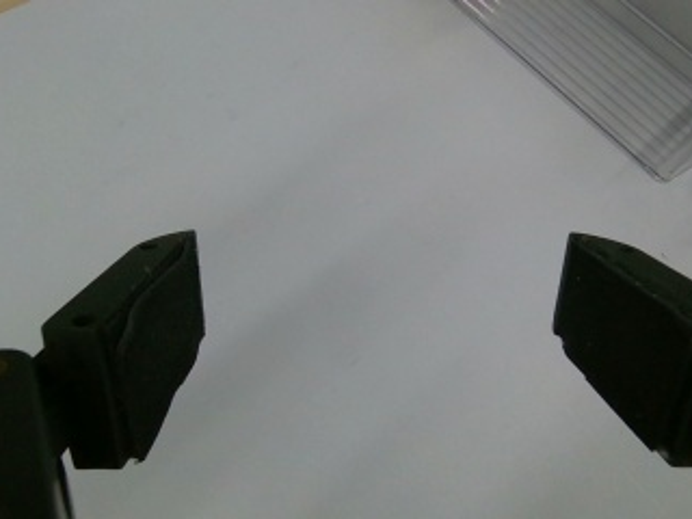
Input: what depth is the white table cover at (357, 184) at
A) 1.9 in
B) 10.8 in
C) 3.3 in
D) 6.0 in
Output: B) 10.8 in
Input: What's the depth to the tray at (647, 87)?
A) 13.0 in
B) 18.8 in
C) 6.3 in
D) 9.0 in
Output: A) 13.0 in
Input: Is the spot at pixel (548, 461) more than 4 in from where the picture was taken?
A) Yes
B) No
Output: A) Yes
